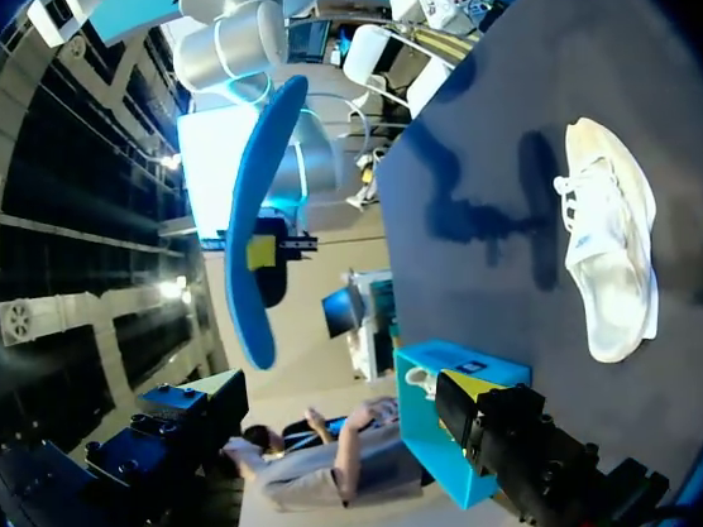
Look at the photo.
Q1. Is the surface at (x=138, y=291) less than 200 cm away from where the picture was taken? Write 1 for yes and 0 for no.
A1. 0

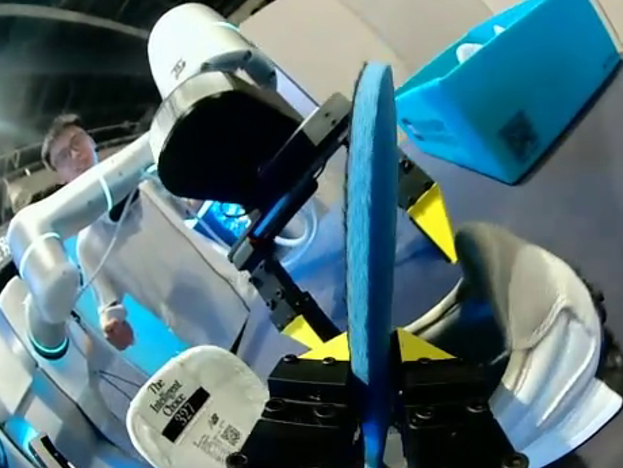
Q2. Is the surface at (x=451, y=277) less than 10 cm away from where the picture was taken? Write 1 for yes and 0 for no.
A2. 0

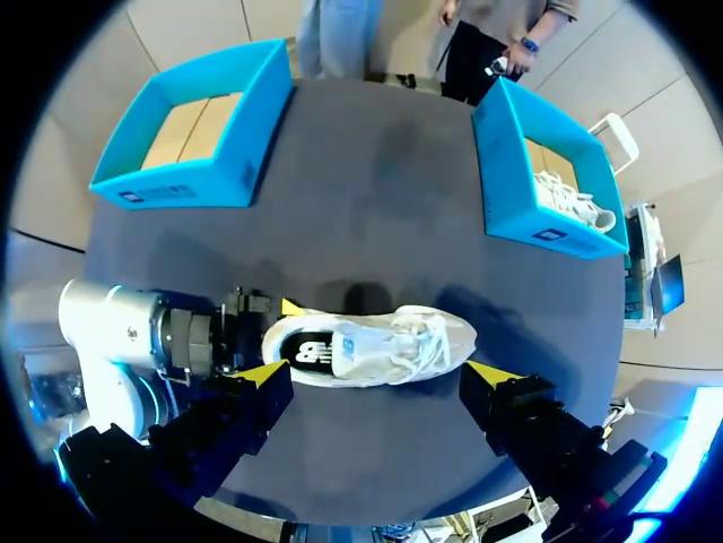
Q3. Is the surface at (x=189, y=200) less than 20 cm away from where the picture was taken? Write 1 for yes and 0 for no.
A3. 0

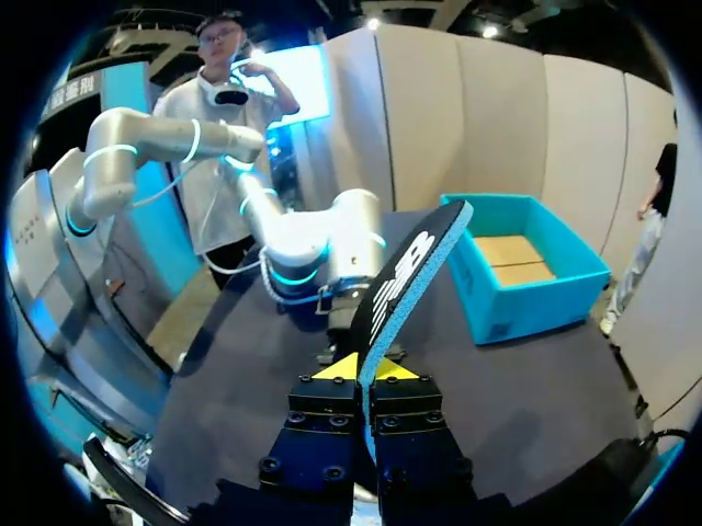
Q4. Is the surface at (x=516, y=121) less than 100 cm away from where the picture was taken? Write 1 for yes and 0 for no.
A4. 0

